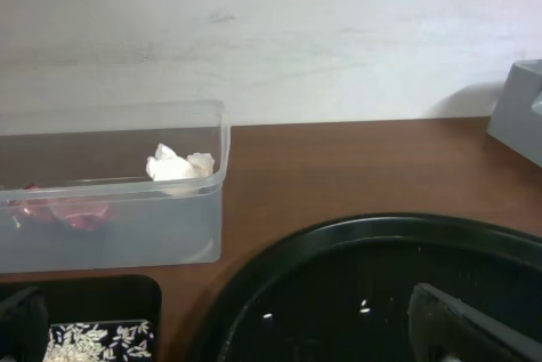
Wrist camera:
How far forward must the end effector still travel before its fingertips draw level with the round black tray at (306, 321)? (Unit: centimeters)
13.5 cm
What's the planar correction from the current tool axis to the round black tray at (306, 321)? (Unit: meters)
Right: 0.059 m, then down: 0.154 m
